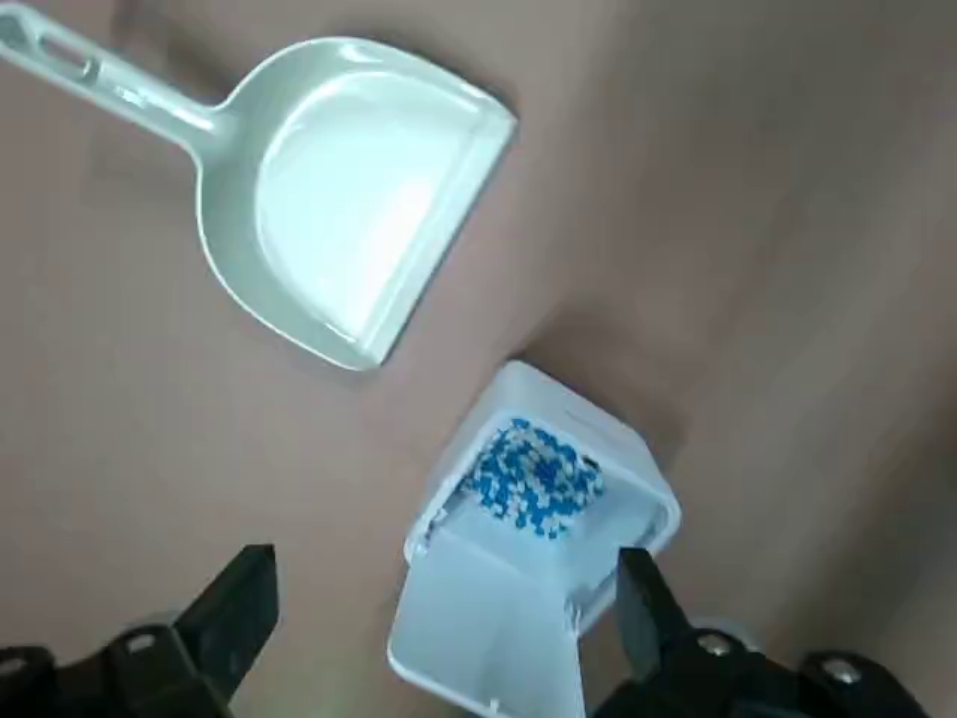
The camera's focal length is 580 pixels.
I'm trying to figure out the layout here. Is the small light-grey trash can at (531, 546) on the left or the right of the pale cream plastic dustpan at (353, 195) in the photo?
Right.
Would a 40 cm forward shift leave the gripper's fingertips short of the small light-grey trash can at (531, 546)?
No.
with the pale cream plastic dustpan at (353, 195) as reference, is the small light-grey trash can at (531, 546) up or down in the image
Down.
